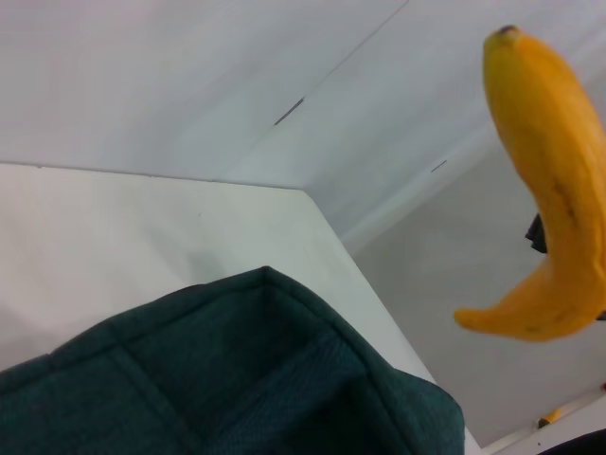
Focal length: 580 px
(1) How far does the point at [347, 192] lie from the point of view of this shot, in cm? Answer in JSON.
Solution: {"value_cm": 102.7}
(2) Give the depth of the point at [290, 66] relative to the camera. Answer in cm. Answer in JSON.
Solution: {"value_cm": 53.7}
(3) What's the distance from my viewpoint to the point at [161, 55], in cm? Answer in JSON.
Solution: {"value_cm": 42.4}
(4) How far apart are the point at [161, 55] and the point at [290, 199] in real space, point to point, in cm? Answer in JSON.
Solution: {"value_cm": 42.7}
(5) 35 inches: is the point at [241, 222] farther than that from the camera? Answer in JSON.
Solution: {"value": false}
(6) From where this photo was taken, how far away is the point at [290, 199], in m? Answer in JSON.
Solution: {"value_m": 0.833}
